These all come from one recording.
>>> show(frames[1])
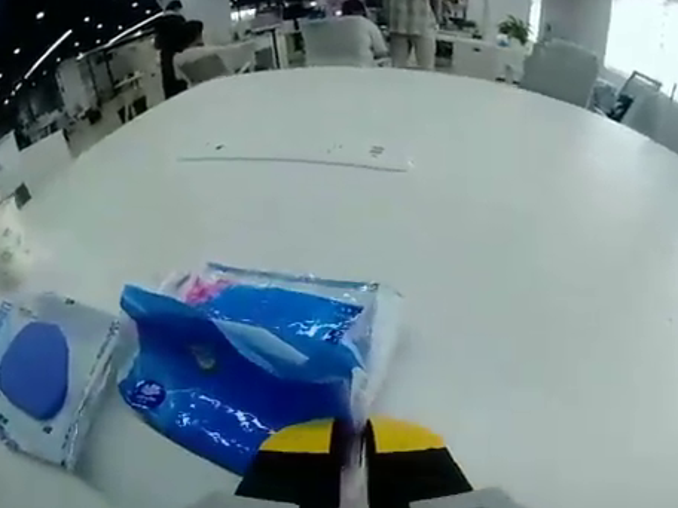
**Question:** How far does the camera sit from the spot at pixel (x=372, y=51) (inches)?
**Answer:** 73.6 in

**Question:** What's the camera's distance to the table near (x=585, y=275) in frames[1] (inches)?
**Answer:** 8.3 in

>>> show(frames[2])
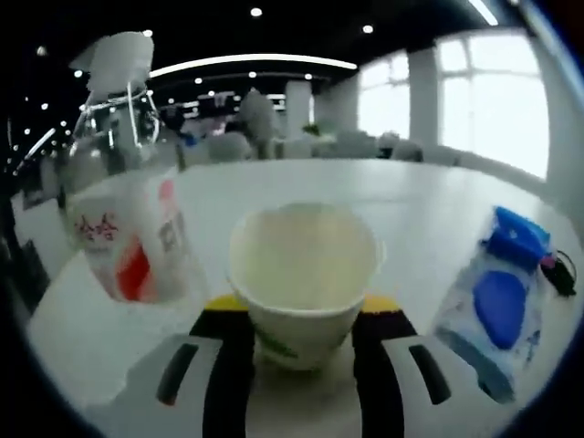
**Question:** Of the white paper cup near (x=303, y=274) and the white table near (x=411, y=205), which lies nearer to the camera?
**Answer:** The white paper cup

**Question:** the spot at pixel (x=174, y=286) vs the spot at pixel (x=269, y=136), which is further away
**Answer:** The spot at pixel (x=269, y=136)

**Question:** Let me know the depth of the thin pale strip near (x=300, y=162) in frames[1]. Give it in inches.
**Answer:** 14.6 in

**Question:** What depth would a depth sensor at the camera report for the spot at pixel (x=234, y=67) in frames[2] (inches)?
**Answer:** 132.4 in

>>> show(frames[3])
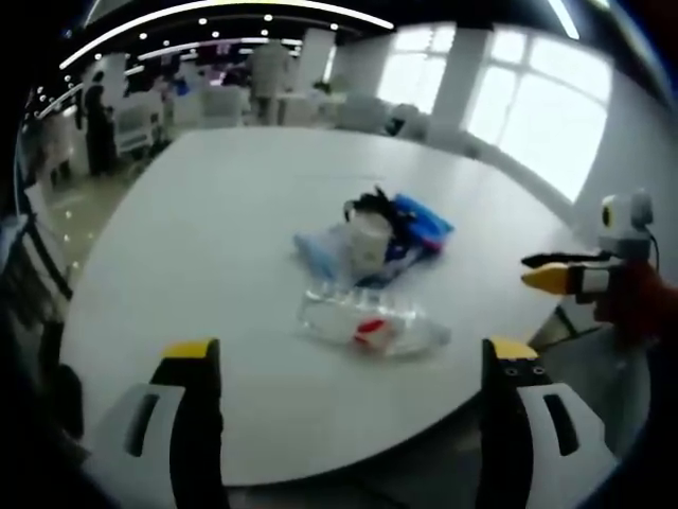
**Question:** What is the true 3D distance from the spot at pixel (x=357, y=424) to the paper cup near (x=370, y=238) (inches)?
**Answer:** 8.2 in

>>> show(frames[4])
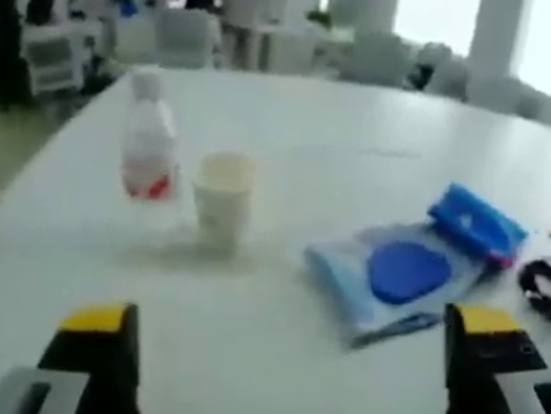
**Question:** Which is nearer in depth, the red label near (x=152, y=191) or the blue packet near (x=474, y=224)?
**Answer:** The red label

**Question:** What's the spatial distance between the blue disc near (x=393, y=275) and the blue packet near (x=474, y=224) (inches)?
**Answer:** 5.7 in

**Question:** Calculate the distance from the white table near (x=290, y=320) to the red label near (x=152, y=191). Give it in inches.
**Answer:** 6.4 in

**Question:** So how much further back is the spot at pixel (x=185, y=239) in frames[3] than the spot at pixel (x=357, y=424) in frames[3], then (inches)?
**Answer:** 5.0 in

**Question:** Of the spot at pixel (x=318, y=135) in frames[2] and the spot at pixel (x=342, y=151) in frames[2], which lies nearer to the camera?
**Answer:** The spot at pixel (x=342, y=151) in frames[2]

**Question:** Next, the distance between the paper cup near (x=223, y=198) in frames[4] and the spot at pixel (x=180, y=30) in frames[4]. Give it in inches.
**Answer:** 87.0 in

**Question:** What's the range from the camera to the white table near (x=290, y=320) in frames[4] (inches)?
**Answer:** 10.2 in

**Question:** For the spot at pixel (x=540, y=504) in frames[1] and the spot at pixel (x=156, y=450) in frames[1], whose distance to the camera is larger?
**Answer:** The spot at pixel (x=156, y=450) in frames[1]

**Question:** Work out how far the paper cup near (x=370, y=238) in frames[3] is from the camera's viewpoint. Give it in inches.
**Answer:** 10.5 in

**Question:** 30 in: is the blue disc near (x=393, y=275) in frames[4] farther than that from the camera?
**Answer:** No

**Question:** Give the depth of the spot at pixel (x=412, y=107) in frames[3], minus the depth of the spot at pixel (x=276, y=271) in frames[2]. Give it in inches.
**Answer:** 91.1 in

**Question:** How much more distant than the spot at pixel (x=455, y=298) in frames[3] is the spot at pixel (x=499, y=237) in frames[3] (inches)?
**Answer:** 8.7 in

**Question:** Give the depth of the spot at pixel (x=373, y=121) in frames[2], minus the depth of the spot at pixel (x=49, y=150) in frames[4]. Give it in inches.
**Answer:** 119.0 in

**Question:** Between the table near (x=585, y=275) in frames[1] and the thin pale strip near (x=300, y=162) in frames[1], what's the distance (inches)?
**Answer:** 12.9 in

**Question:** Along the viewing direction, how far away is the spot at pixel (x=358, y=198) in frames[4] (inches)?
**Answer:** 17.0 in

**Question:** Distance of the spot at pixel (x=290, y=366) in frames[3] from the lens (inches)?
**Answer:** 8.1 in

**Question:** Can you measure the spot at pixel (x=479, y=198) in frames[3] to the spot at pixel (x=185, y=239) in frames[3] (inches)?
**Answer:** 36.4 in

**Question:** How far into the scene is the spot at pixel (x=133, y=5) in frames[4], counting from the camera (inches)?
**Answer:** 107.8 in

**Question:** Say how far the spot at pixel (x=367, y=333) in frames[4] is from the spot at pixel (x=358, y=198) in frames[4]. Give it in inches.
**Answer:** 8.9 in

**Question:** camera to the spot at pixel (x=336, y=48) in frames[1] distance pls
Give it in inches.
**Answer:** 73.7 in

